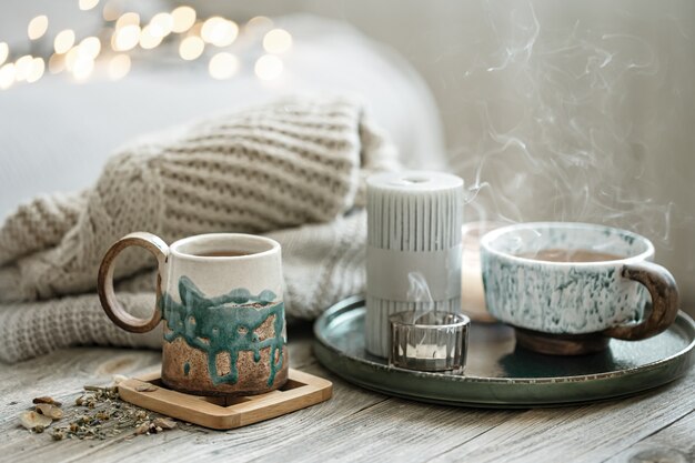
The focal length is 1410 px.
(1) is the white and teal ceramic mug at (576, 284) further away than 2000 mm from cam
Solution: No.
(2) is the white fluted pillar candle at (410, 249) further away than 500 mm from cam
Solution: Yes.
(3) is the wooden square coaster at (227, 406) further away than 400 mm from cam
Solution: Yes.
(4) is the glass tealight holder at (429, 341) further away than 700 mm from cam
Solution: Yes.
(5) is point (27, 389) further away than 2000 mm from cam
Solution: No.
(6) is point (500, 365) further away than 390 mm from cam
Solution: Yes.
